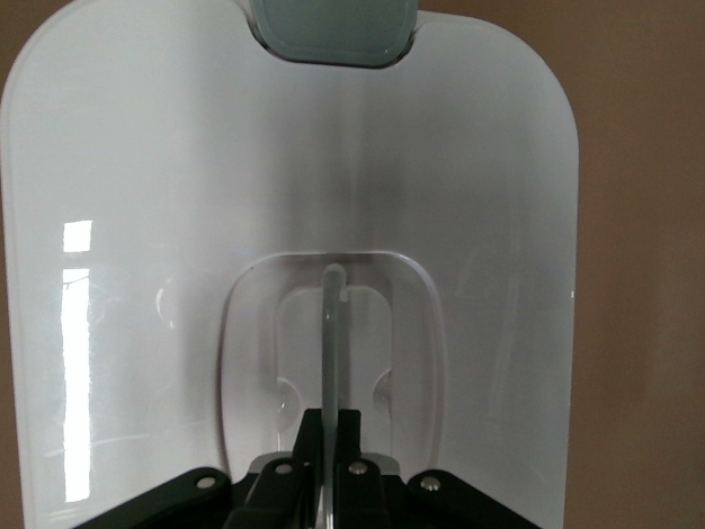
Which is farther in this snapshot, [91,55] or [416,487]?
[91,55]

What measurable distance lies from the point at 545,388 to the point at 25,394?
0.716 feet

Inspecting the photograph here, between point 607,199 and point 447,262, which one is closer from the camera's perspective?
point 447,262

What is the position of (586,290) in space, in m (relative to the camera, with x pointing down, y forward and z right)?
(0.023, 0.371, 0.201)

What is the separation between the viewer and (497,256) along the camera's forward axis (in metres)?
0.20

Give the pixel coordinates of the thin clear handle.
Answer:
(332, 323)

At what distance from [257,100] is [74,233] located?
3.45 inches

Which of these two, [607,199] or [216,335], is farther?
[607,199]

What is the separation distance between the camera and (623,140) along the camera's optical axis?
365mm

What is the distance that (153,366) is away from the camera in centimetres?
18.0

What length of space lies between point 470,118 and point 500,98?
0.02m

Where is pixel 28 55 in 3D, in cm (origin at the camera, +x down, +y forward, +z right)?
(-7.6, 16.0, -11.7)

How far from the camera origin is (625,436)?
0.39 m

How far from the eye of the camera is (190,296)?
0.596 feet

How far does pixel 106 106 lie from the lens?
16.6 cm

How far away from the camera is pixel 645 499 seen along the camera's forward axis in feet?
1.31

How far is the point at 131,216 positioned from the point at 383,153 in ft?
0.35

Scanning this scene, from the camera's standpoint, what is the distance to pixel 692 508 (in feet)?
1.35
